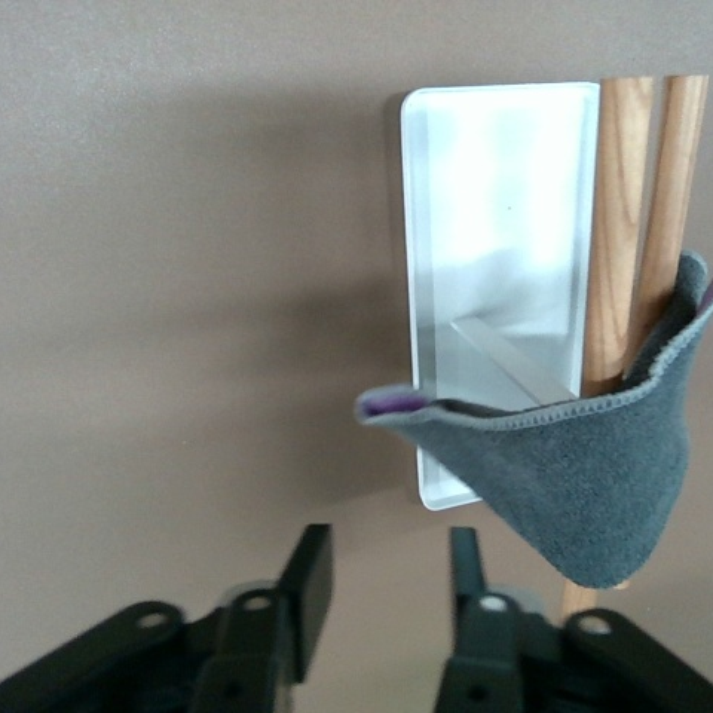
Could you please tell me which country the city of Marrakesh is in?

Morocco

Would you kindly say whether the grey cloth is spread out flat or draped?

Draped, not flat

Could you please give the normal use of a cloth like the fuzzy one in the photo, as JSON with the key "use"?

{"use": "wiping and cleaning surfaces"}

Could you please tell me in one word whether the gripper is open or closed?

Open

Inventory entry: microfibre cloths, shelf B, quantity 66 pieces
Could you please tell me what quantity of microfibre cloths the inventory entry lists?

The entry lists 66 pieces.

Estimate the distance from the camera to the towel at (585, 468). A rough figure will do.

around 210 millimetres

